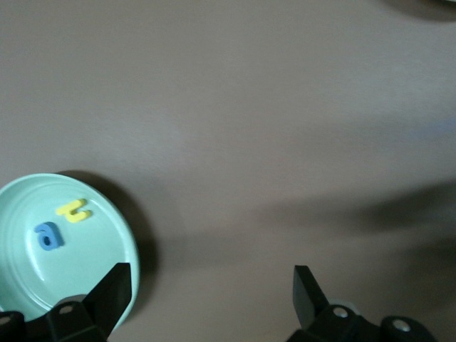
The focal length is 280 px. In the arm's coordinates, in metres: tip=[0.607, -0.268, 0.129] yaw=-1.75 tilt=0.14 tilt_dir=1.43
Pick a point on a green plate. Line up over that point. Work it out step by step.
Green plate: at (40, 274)
Going straight down, the gripper lands at: (237, 220)
Gap right in the picture ≈ -0.246 m
Gap up in the picture ≈ -0.074 m
Picture right, in the arm's axes = (cos(yaw), sin(yaw)) = (cos(-1.75), sin(-1.75)) = (-0.178, -0.984)
Picture up, in the arm's axes = (-sin(yaw), cos(yaw)) = (0.984, -0.178)
Move = gap right × picture right + gap up × picture up = -0.246 × (-0.178, -0.984) + (-0.074) × (0.984, -0.178) = (-0.029, 0.255) m
Target = tip + move = (0.607, -0.268) + (-0.029, 0.255) = (0.578, -0.013) m
Distance to move = √((-0.029)² + 0.255²) = 0.257 m
Lined up to begin with (within 0.02 m)? 0.257 ≥ 0.02, so no
